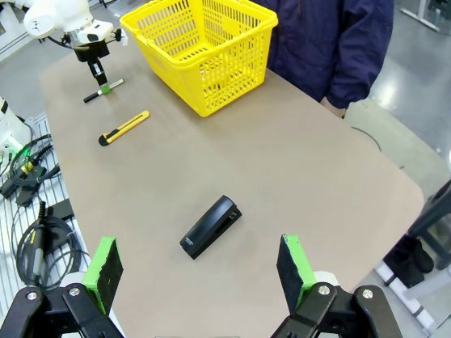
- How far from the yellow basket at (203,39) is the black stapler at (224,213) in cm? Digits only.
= 58.6
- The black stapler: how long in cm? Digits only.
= 11.3
